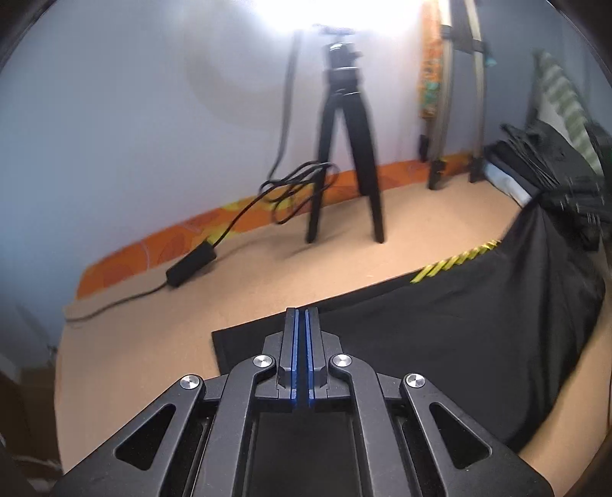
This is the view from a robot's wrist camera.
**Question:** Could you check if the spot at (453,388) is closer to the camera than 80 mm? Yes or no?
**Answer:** No.

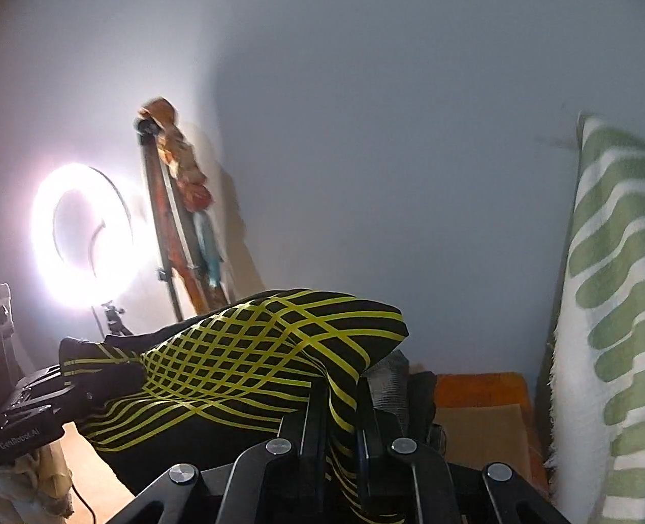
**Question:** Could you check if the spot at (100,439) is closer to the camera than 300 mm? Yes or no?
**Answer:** Yes.

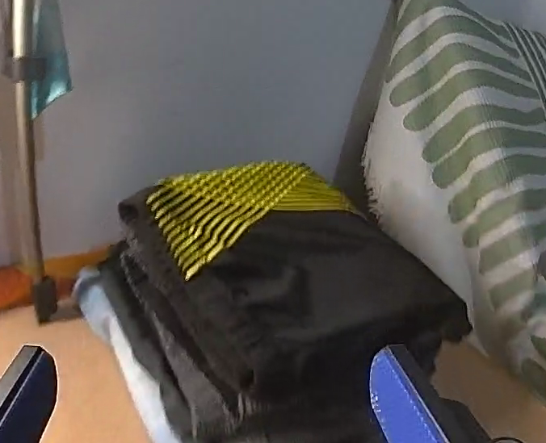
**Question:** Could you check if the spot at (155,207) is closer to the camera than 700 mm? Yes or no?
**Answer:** Yes.

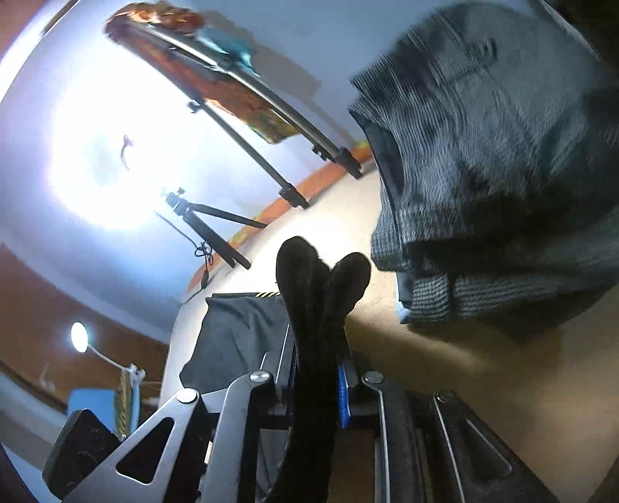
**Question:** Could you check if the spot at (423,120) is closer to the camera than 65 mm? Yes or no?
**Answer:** No.

